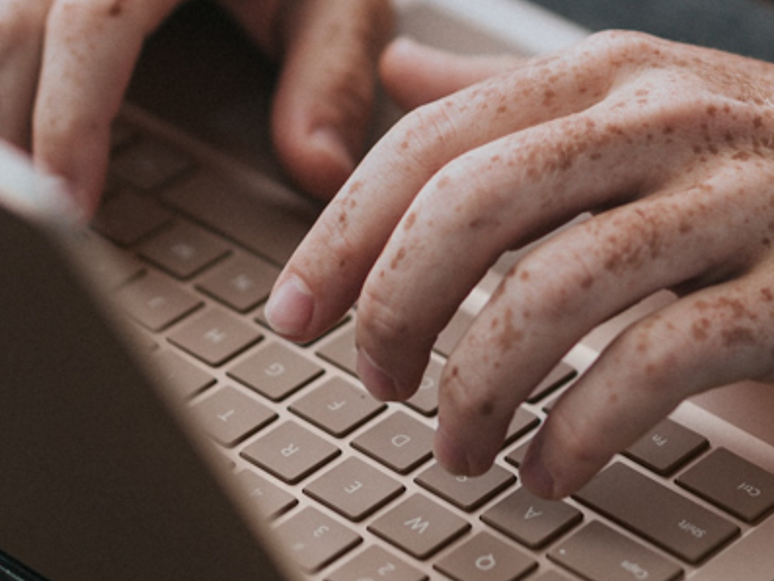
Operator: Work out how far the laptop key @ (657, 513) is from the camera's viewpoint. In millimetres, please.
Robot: about 471 mm
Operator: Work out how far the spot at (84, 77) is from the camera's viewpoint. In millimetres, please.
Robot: about 536 mm
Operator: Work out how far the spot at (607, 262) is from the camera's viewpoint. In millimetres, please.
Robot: about 463 mm
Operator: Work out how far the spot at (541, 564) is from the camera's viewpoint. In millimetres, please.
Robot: about 459 mm
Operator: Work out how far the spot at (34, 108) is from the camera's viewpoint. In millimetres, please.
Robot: about 545 mm
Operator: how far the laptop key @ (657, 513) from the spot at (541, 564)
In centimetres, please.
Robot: about 2.8 cm
